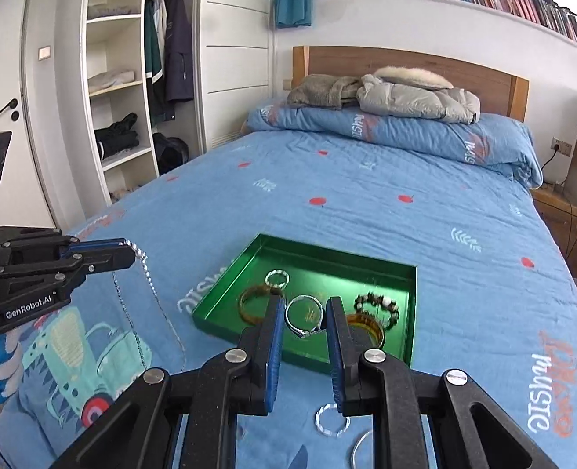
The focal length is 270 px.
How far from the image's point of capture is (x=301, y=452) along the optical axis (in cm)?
22.5

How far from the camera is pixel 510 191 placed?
81.3 cm

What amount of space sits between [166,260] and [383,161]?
0.838 metres

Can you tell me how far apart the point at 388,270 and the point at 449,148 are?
90.6 cm

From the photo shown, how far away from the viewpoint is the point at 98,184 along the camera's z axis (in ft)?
3.353

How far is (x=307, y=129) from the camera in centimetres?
133.6

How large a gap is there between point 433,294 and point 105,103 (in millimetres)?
1927

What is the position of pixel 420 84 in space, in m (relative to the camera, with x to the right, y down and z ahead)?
(0.644, -0.749, 1.076)

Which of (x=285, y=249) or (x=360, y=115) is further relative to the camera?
(x=360, y=115)

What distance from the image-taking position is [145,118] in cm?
120.1

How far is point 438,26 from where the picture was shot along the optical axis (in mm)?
1088

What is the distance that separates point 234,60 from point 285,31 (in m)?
0.503

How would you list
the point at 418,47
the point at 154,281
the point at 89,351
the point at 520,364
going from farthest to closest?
the point at 418,47
the point at 154,281
the point at 89,351
the point at 520,364

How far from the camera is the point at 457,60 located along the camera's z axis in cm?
111.2

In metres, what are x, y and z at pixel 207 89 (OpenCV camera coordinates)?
(-0.493, -0.856, 1.389)

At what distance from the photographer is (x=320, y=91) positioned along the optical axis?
48.34 inches

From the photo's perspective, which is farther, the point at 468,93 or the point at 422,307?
the point at 468,93

